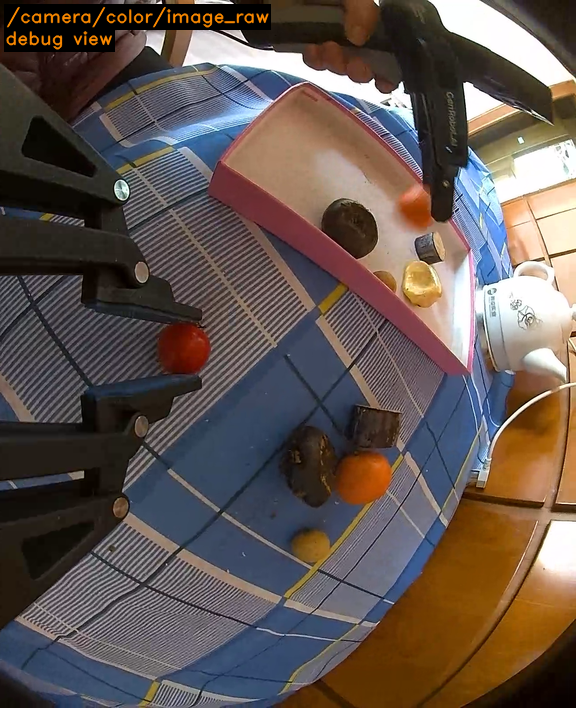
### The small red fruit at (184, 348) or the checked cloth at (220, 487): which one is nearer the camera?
small red fruit

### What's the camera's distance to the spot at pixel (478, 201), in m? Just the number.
0.510

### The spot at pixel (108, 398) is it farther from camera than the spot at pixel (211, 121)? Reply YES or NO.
NO

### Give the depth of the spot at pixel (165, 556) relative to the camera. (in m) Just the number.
0.123

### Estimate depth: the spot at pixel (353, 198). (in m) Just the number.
0.211

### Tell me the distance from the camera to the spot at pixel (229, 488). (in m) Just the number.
0.148

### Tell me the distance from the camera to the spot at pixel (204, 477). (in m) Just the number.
0.142

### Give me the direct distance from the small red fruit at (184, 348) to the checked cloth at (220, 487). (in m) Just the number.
0.087

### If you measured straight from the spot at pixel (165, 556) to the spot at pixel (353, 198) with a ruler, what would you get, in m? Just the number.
0.312

